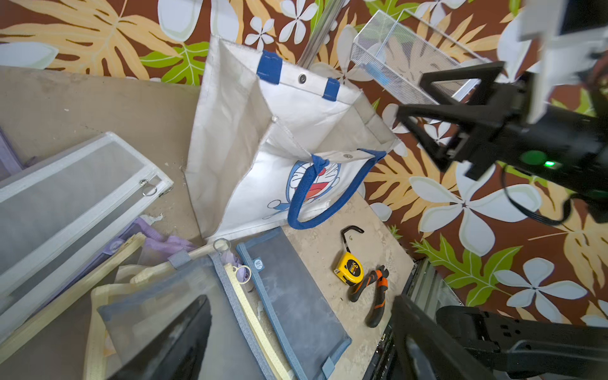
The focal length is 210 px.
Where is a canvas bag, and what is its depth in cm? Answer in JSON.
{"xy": [290, 139], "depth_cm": 22.6}
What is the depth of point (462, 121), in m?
0.186
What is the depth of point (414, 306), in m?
0.084
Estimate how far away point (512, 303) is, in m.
0.549
